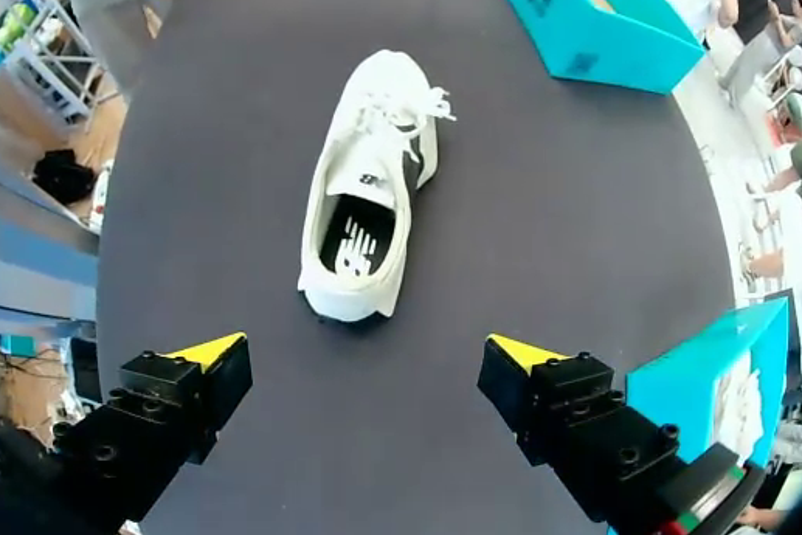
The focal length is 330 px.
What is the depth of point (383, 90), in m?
0.293
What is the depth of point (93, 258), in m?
0.545
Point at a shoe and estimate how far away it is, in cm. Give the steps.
Location: (369, 189)
Edge pixels: (316, 170), (409, 199)
Apparent span = √((409 - 316)² + (199 - 170)²) = 97 px
Real span ≈ 7.5 cm
Distance = focal length × real span / apparent span = 330 × 7.5 / 97 = 25.5 cm
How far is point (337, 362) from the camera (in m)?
0.289
